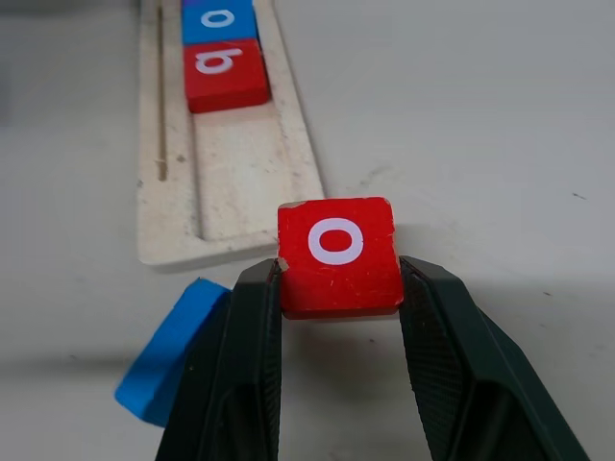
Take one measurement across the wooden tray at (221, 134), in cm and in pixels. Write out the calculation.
Real size ~ 6.4 cm
Edges: (140, 134), (307, 134)
Size in pixels = 307 - 140 = 167 px
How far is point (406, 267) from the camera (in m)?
0.091
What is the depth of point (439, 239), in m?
0.122
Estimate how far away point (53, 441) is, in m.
0.096
